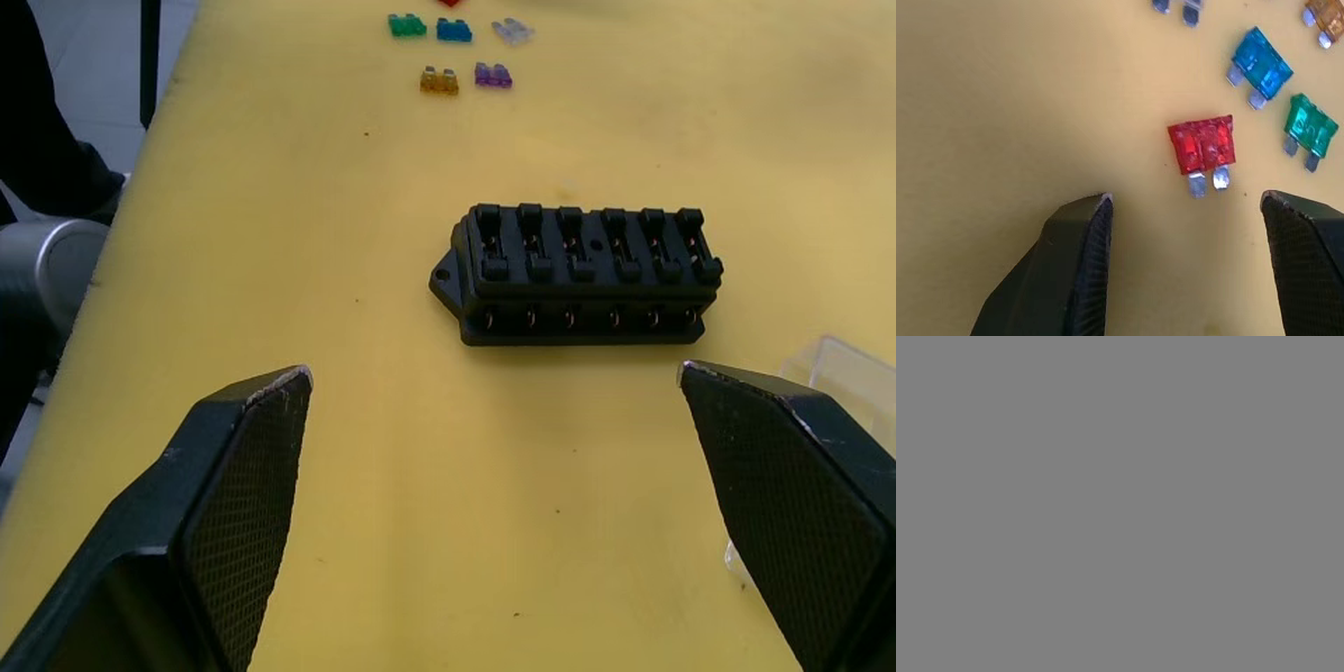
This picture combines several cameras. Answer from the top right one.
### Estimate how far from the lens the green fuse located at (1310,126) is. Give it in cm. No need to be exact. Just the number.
13

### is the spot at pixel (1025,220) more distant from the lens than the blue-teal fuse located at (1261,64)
No

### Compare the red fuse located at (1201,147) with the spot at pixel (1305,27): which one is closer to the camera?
red fuse located at (1201,147)

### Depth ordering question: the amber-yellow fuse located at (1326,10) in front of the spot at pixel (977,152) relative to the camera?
No

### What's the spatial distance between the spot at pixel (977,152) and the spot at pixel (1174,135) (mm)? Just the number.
46

